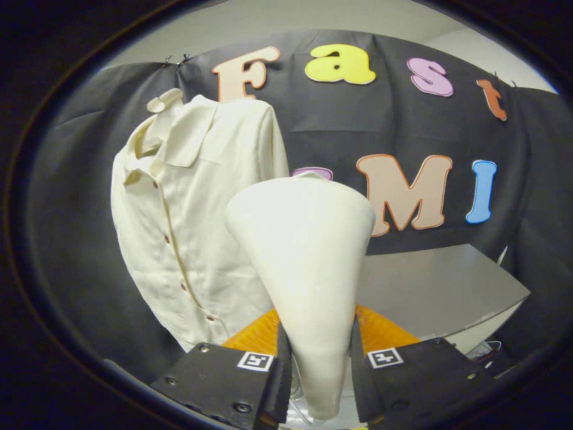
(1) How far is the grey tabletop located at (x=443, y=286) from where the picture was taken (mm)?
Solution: ~270 mm
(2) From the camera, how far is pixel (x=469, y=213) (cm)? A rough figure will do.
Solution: ~48 cm
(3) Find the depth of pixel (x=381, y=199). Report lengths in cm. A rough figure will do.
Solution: ~55 cm
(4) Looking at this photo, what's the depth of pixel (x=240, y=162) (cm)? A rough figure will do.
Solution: ~23 cm
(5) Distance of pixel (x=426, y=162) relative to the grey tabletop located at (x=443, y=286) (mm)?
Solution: ~437 mm
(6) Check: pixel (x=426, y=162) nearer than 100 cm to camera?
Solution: yes
